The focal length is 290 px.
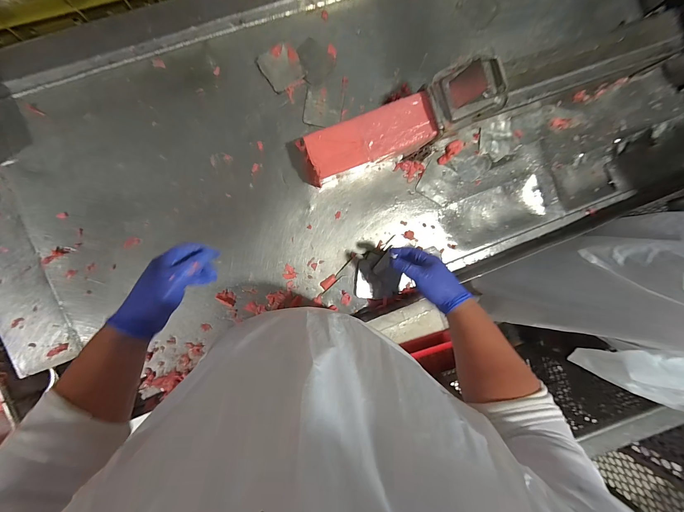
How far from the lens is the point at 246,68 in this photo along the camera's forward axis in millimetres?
626

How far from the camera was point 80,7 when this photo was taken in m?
0.51

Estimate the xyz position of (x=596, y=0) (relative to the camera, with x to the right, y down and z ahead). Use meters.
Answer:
(0.614, -0.617, 0.706)

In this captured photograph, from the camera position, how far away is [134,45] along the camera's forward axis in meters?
0.60

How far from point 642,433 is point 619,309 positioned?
39.6cm

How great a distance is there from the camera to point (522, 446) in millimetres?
316

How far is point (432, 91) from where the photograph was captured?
1.788ft

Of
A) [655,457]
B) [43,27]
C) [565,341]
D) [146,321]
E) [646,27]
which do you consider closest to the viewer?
[146,321]

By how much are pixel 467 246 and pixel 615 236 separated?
0.922 ft

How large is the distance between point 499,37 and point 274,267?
746 mm

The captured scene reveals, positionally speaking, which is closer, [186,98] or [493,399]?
[493,399]

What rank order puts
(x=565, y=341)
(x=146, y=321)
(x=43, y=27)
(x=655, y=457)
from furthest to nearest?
(x=565, y=341)
(x=655, y=457)
(x=43, y=27)
(x=146, y=321)

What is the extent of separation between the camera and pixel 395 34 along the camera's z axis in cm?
66.2

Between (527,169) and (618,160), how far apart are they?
25.7 cm

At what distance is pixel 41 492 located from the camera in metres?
0.28

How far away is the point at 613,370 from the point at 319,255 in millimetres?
677

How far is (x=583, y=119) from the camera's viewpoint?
2.343ft

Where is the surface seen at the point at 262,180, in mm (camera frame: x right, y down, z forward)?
(-176, -168, 649)

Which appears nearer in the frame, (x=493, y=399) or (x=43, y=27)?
(x=493, y=399)

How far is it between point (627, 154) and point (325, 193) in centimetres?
76.1

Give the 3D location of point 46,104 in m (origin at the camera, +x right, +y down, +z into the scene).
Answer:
(-0.598, -0.307, 0.593)

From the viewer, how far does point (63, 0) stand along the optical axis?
495 millimetres
